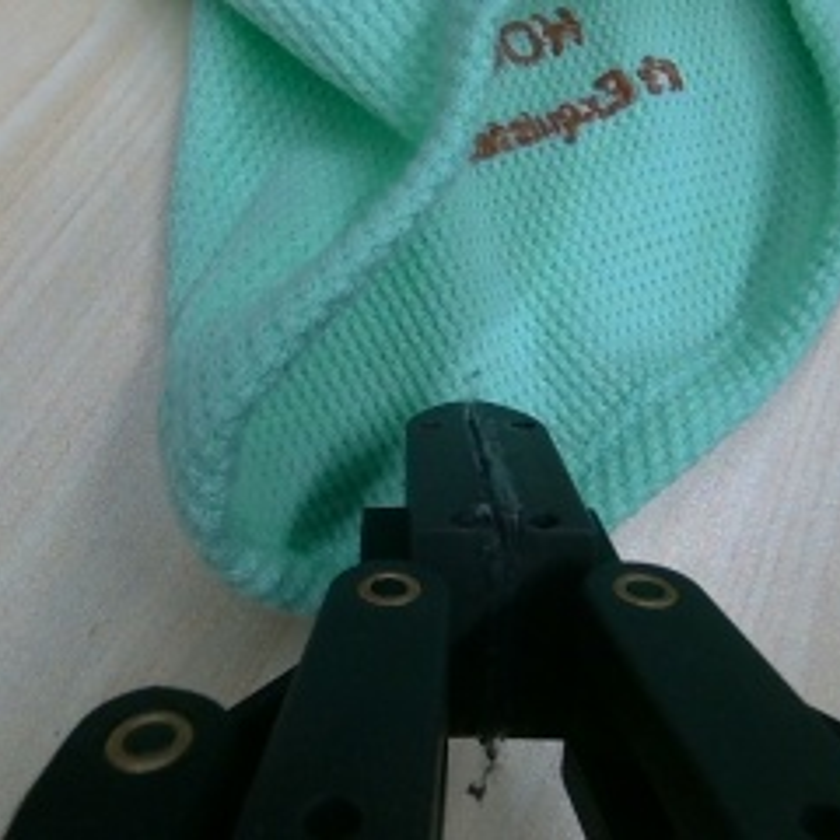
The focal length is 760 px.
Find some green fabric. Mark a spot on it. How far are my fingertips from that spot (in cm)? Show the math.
Where the fingertips would meet: at (467, 470), depth ≈ 11.4 cm
Green fabric: at (491, 222), depth ≈ 10.9 cm
Forward = object depth − fingertip depth = 10.9 − 11.4 = -0.5 cm
Right of the fingertips ≈ 0.3 cm
Down from the fingertips ≈ -3.6 cm
Distance = √(forward² + right² + down²) = √((-0.5)² + 0.3² + (-3.6)²) = 3.6 cm
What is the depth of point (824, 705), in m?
0.11
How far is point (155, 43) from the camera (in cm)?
13.1
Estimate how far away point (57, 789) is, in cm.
5.2
